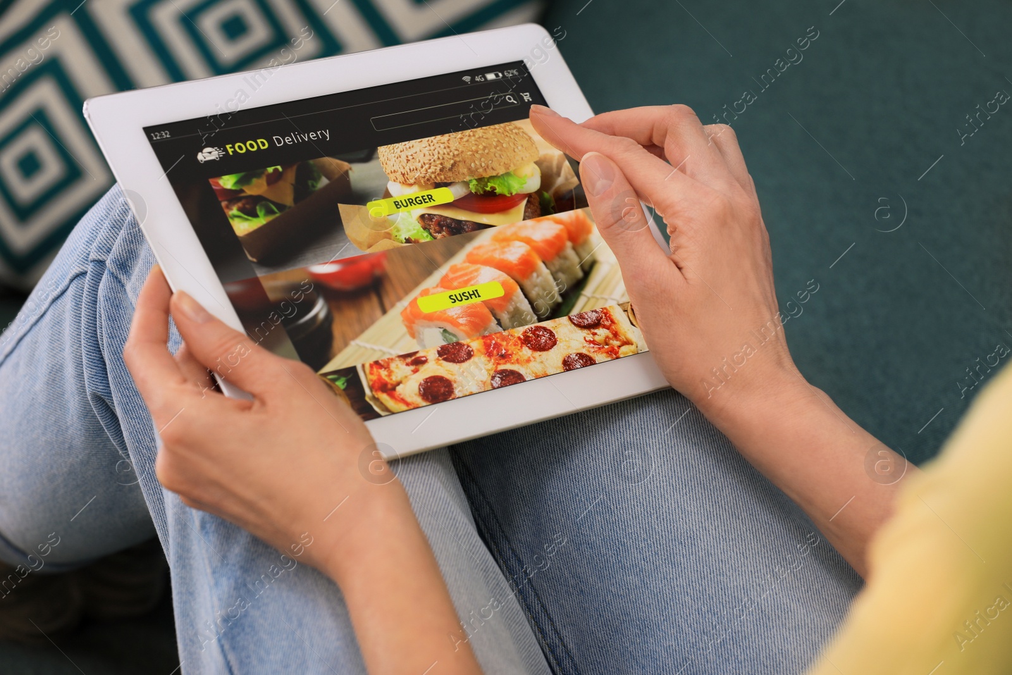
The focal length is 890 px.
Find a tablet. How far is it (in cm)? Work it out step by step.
Location: (389, 231)
Opposite edges: (89, 101), (664, 381)
Apparent size = sqrt((664 - 89)**2 + (381 - 101)**2) = 640 px
Real size ~ 27.5 cm
Distance from the camera = focal length * real size / apparent size = 890 * 27.5 / 640 = 38.2 cm
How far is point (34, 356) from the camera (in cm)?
41.7
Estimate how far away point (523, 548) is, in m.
0.407
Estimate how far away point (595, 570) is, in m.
0.392
